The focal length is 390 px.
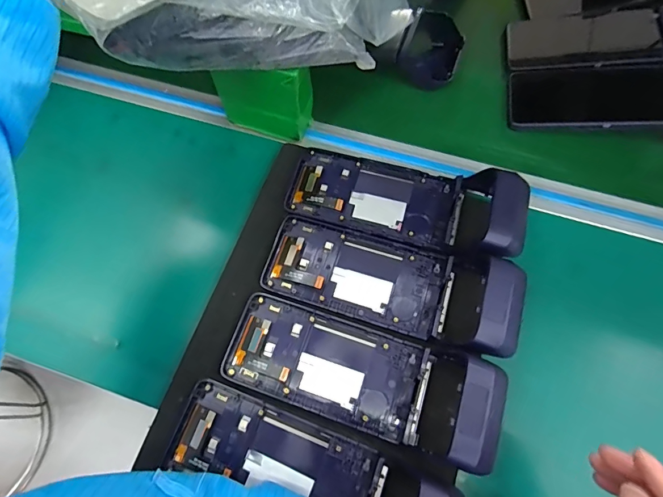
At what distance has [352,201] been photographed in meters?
0.399

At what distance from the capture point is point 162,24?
287mm

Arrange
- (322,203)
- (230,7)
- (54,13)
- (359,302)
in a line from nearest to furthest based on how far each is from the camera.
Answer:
(54,13) < (230,7) < (359,302) < (322,203)

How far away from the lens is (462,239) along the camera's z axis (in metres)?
0.391

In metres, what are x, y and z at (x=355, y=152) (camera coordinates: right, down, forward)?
(0.026, -0.104, 0.428)

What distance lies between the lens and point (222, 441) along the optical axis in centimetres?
31.9

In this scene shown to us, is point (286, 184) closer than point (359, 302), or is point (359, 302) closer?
point (359, 302)

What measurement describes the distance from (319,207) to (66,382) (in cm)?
105.2

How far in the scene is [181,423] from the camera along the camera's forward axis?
1.062 ft

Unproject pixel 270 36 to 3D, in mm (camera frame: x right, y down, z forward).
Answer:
(-48, -168, 310)

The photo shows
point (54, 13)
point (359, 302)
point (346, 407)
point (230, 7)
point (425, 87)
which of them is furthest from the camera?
point (425, 87)

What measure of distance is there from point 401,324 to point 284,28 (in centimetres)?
26.4

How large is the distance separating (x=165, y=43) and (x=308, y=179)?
17.2 centimetres

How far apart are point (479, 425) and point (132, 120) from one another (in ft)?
1.518

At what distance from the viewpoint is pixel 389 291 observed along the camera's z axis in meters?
0.365

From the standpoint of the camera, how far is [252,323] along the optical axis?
35.3 cm

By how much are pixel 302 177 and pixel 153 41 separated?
17.6cm

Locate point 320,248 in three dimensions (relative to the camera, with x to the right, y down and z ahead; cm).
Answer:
(-1.0, 0.0, 37.9)

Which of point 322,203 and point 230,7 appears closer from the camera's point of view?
point 230,7

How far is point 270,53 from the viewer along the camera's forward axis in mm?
322

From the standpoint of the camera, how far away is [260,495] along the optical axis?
253 millimetres

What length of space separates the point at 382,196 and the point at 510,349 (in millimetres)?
183

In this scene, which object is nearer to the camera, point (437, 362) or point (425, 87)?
point (437, 362)
